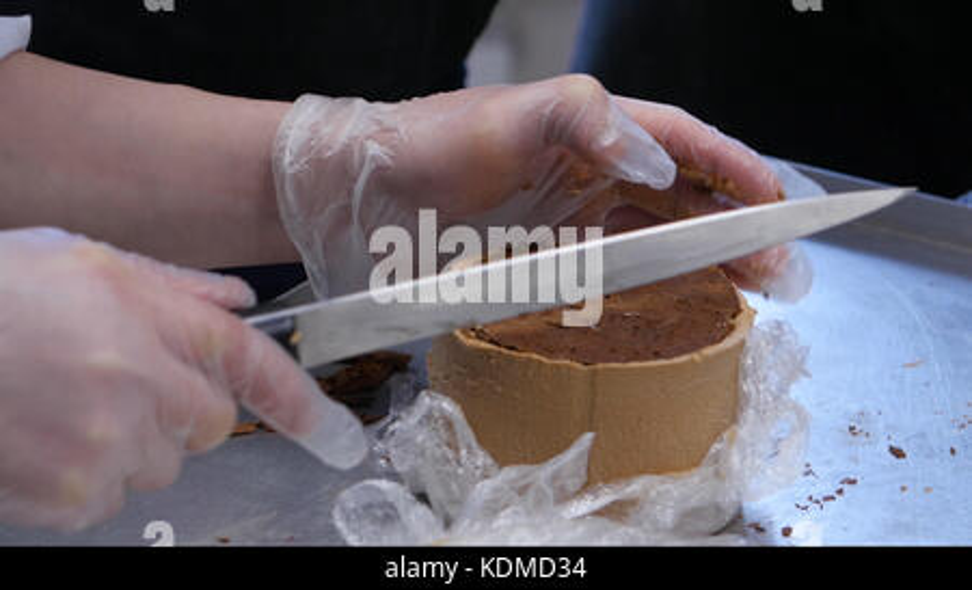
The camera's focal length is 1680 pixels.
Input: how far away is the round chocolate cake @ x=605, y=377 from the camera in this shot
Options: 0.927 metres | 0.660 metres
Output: 0.660 metres
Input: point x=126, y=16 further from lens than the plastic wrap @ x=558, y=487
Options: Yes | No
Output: Yes
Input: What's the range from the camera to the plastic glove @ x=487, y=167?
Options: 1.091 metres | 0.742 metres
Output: 0.742 metres
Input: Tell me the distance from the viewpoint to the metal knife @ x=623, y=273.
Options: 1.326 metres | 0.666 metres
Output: 0.666 metres
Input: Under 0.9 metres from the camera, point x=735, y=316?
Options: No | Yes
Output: Yes
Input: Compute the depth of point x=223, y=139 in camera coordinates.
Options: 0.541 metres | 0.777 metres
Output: 0.777 metres
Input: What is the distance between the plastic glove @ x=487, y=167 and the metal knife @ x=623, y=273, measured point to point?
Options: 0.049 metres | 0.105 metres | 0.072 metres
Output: 0.105 metres
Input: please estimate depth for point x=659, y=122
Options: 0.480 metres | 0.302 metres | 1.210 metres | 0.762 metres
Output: 0.762 metres
